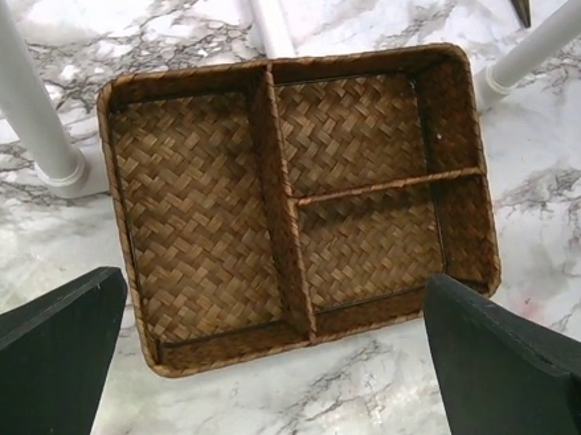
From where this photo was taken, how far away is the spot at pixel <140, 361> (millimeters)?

389

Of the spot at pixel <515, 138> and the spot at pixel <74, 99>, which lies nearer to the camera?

spot at pixel <74, 99>

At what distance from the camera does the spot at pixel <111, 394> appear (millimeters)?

380

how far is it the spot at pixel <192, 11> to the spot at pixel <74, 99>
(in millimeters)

131

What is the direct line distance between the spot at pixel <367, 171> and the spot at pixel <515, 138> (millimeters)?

177

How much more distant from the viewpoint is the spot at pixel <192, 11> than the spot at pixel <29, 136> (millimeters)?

173

